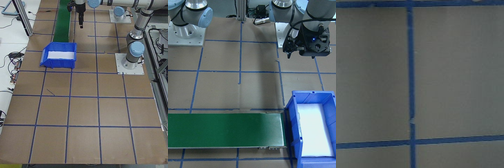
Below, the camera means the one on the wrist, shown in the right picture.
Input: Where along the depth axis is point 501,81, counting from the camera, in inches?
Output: roughly 22.7in
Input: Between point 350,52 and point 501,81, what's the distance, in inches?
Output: roughly 10.6in
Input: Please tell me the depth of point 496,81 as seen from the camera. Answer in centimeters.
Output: roughly 57.4cm
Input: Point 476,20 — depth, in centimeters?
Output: roughly 54.8cm
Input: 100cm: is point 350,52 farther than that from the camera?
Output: no
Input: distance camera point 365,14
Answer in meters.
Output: roughly 0.523m
